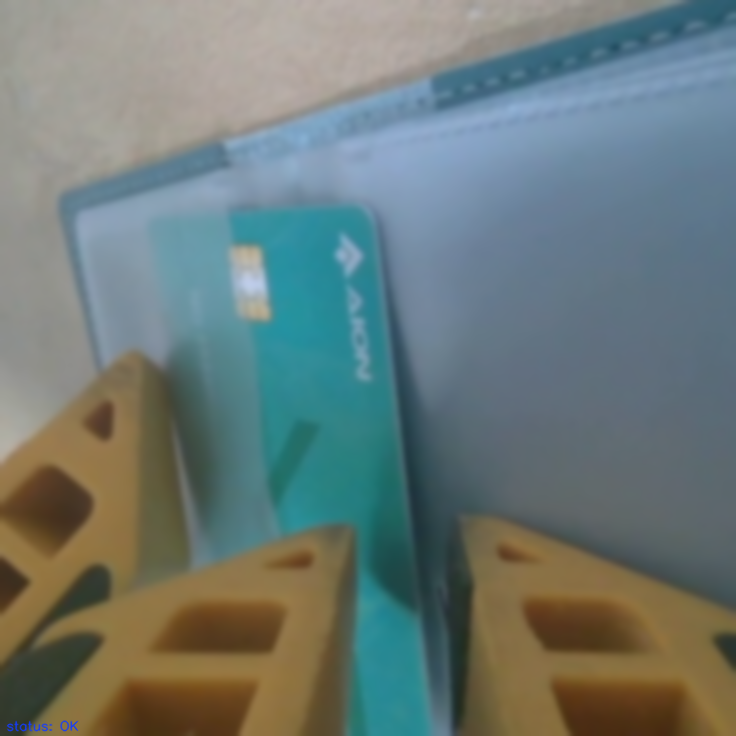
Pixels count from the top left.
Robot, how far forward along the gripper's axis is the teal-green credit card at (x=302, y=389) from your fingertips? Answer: 0.6 in
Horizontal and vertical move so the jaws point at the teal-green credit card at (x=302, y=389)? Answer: 0.6 in left, 0.6 in up
